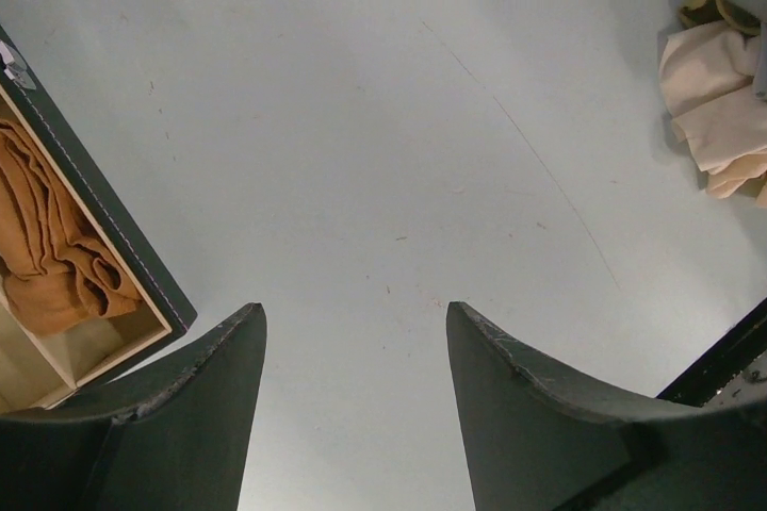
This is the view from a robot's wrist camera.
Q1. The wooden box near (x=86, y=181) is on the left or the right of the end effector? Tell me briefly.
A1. Left, that's it.

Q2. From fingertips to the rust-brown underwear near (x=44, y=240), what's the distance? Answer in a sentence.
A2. I estimate 18.3 centimeters.

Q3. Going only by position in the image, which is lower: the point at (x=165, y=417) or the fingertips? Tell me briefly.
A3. In the image, the point at (x=165, y=417) appears lower than the fingertips.

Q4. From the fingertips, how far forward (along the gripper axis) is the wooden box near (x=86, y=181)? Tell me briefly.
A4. 10.5 centimeters forward.

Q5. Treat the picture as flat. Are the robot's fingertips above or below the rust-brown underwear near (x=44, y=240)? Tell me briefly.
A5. In the picture, the robot's fingertips are below the rust-brown underwear near (x=44, y=240).

